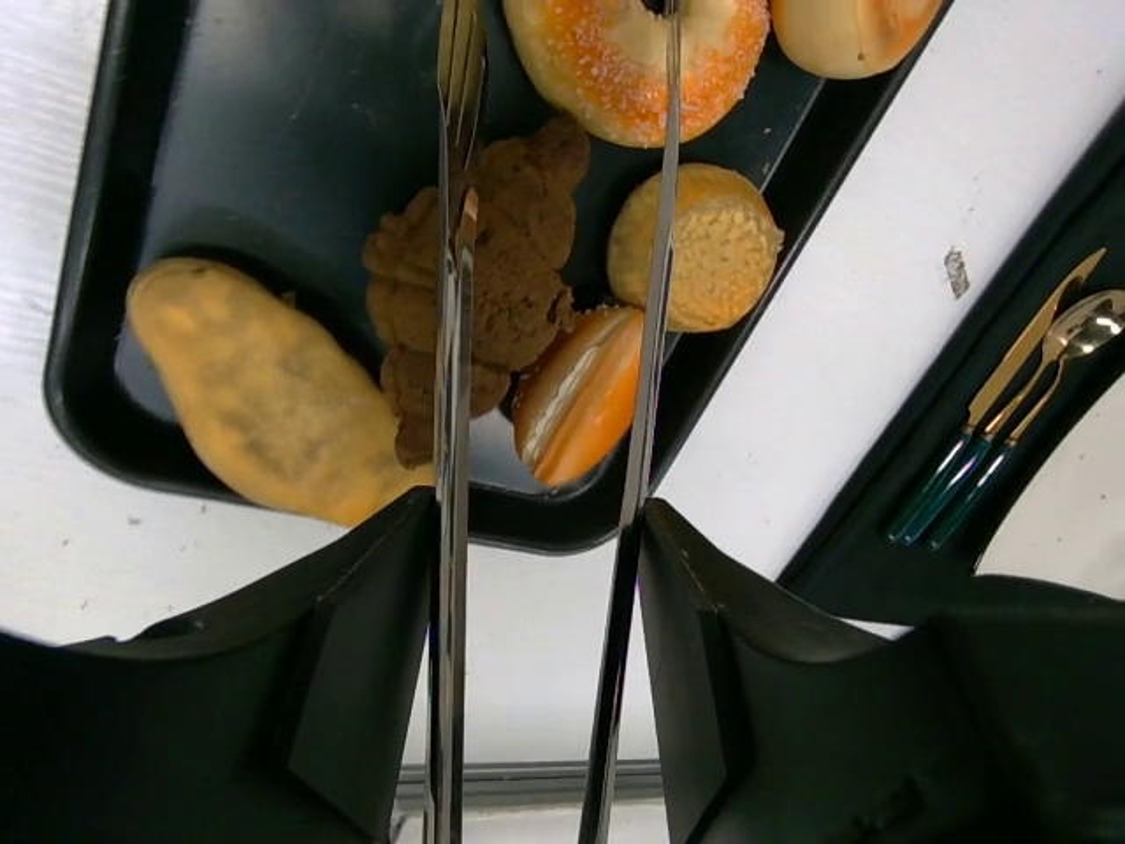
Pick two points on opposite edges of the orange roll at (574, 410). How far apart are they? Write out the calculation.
Real size ~ 6.7 cm
Edge pixels: (565, 484), (586, 313)
Apparent size = sqrt((586 - 565)**2 + (484 - 313)**2) = 172 px
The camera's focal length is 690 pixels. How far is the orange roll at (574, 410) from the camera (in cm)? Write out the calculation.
Distance = focal length * real size / apparent size = 690 * 6.7 / 172 = 26.9 cm
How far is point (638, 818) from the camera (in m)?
0.54
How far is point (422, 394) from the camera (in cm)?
21.8
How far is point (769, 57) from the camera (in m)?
0.25
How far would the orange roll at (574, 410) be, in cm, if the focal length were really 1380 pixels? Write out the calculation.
Distance = focal length * real size / apparent size = 1380 * 6.7 / 172 = 53.8 cm
